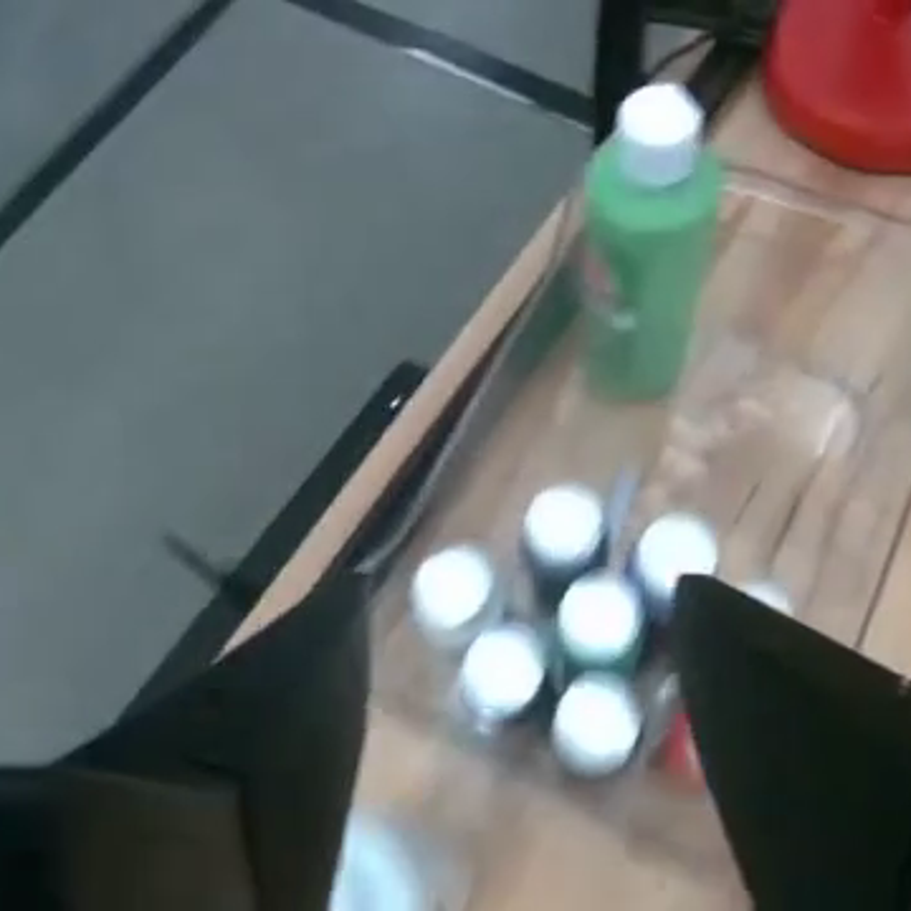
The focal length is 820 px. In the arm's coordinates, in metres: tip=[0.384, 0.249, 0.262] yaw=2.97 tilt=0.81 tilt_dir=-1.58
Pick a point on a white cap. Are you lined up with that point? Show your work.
White cap: at (661, 117)
Going straight down, the gripper lands at: (593, 748)
Offset right in the picture: about 0.038 m
Offset up in the picture: about 0.194 m
Picture right, in the arm's axes = (cos(yaw), sin(yaw)) = (cos(2.97), sin(2.97)) = (-0.985, 0.171)
Picture up, in the arm's axes = (-sin(yaw), cos(yaw)) = (-0.171, -0.985)
Move = offset right * picture right + offset up * picture up = 0.038 * (-0.985, 0.171) + 0.194 * (-0.171, -0.985) = (-0.071, -0.185) m
New position = tip + move = (0.384, 0.249) + (-0.071, -0.185) = (0.313, 0.064) m
Length of the move = sqrt((-0.071)^2 + (-0.185)^2) = 0.198 m
Lined up (within 0.02 m)? 0.198 >= 0.02, so no
